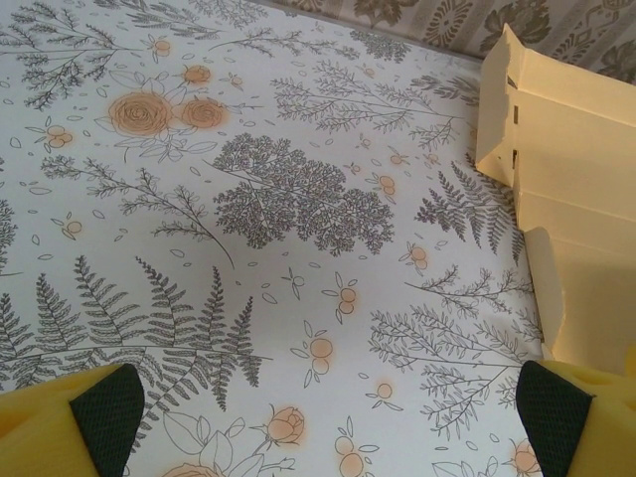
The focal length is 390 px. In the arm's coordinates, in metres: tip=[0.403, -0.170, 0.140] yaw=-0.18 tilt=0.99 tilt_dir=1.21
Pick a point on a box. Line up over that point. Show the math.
Box: at (571, 198)
Going straight down, the gripper lands at: (265, 421)
Offset right in the image ≈ 0.246 m
Offset up in the image ≈ 0.173 m
Image right, in the arm's axes = (cos(yaw), sin(yaw)) = (cos(-0.18), sin(-0.18)) = (0.984, -0.179)
Image up, in the arm's axes = (-sin(yaw), cos(yaw)) = (0.179, 0.984)
Move = offset right × image right + offset up × image up = 0.246 × (0.984, -0.179) + 0.173 × (0.179, 0.984) = (0.273, 0.126) m
Goal = tip + move = (0.403, -0.170) + (0.273, 0.126) = (0.676, -0.044) m
Length of the move = √(0.273² + 0.126²) = 0.301 m
Lined up before moving (within 0.02 m)? 0.301 ≥ 0.02, so no
